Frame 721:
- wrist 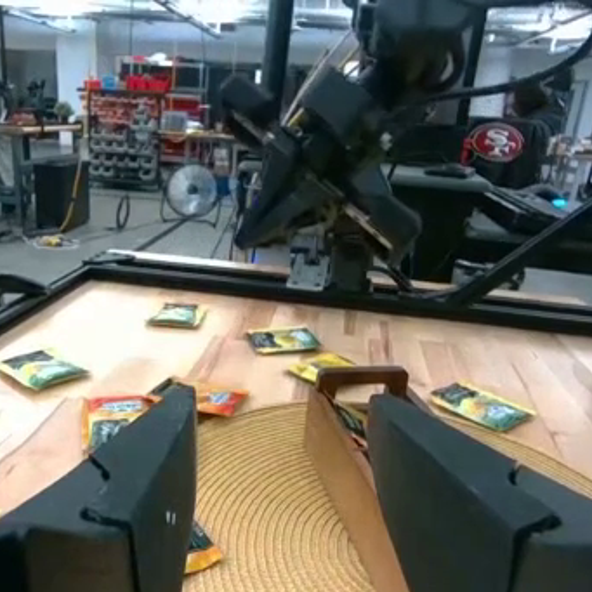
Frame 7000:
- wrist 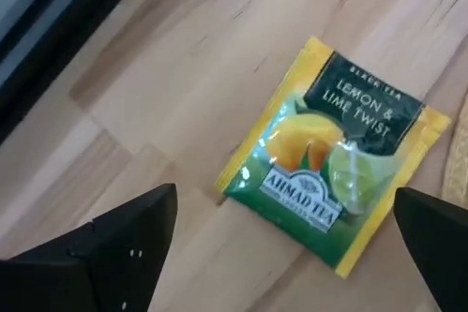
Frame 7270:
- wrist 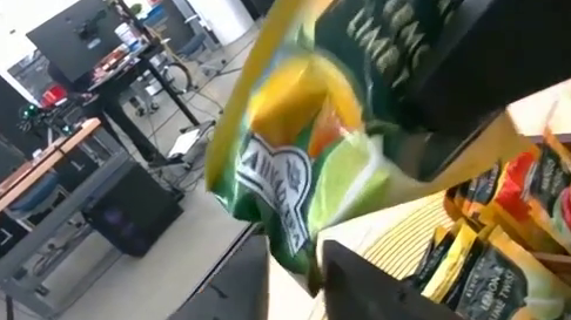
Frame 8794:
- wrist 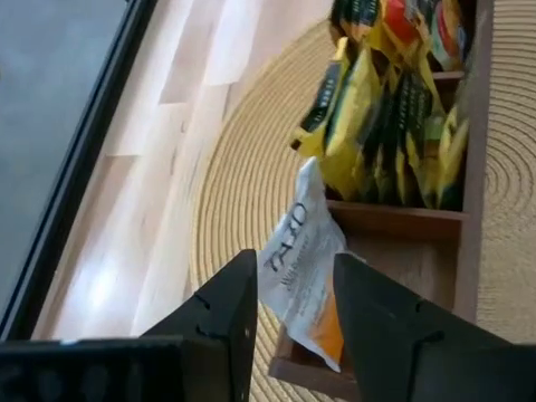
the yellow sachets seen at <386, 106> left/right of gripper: Right
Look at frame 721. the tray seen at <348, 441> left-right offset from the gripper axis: 5.5 centimeters to the right
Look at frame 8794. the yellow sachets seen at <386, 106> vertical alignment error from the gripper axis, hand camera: 4.2 centimeters up
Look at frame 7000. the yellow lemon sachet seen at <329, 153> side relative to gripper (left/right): Right
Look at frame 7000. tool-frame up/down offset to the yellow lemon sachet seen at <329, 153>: 1.1 centimeters up
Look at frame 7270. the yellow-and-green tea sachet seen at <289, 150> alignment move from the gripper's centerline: 0.4 centimeters to the left / 3.3 centimeters up
